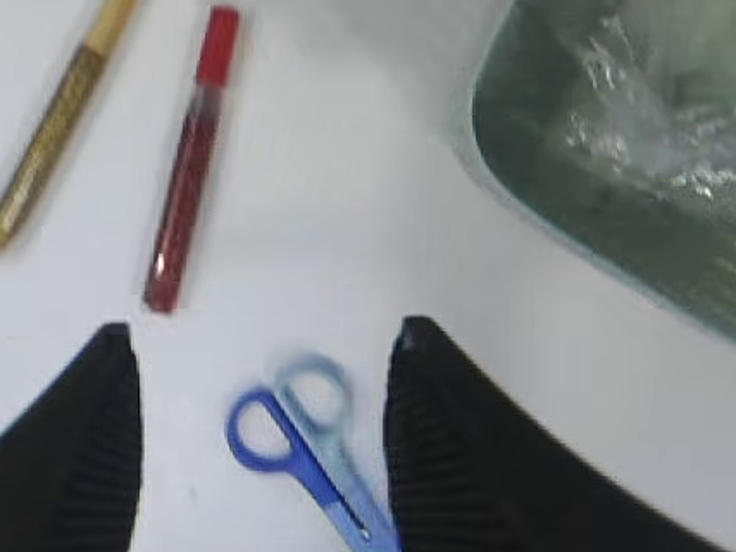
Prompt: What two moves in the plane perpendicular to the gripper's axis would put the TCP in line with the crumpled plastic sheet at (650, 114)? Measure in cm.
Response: Right 14.3 cm, then down 3.5 cm

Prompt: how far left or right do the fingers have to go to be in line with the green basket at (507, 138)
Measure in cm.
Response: Right 10.4 cm

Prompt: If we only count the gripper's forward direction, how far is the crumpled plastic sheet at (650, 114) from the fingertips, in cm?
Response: Approx. 17.9 cm

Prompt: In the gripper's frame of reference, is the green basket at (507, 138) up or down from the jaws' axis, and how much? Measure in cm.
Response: Down 5.7 cm

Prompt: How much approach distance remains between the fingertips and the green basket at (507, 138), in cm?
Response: Approx. 21.1 cm

